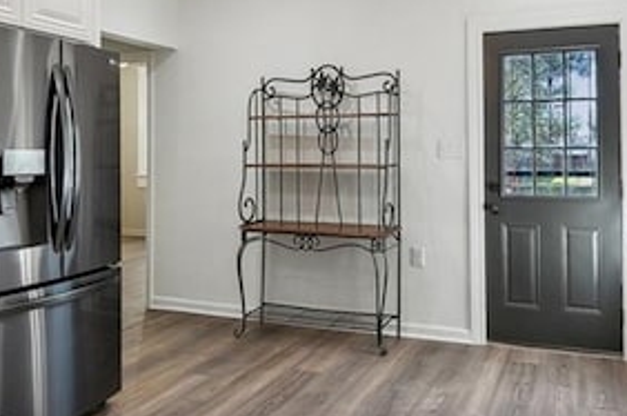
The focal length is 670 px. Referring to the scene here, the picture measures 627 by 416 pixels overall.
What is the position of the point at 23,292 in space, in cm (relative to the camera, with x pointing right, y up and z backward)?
(-120, -34, -279)

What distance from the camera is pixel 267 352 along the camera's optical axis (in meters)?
4.31

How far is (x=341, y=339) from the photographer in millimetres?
4600

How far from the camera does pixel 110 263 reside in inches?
130

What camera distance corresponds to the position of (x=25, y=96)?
276 cm

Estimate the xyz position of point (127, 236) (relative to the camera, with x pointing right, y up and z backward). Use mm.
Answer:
(-2613, -386, -9421)

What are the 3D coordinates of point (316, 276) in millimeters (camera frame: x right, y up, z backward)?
(21, -486, -4887)

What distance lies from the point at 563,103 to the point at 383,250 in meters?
1.48

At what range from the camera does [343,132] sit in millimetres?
4724

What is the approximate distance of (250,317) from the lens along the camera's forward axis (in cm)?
507

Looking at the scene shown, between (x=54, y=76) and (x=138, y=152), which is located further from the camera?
(x=138, y=152)

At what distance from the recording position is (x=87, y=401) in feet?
10.3

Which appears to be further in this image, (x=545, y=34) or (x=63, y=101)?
(x=545, y=34)

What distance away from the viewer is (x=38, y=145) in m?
2.82

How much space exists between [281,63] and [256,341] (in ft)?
6.55

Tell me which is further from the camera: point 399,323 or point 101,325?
point 399,323

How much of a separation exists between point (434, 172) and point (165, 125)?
2187mm

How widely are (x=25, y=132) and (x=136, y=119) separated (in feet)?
22.2

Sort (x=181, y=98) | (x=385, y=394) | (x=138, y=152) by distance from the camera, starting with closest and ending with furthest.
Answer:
(x=385, y=394), (x=181, y=98), (x=138, y=152)

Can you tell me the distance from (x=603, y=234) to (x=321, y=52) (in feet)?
7.33

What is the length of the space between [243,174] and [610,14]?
2.70 meters

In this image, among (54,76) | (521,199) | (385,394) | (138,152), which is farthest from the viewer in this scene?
(138,152)

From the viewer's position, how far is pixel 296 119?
486 cm
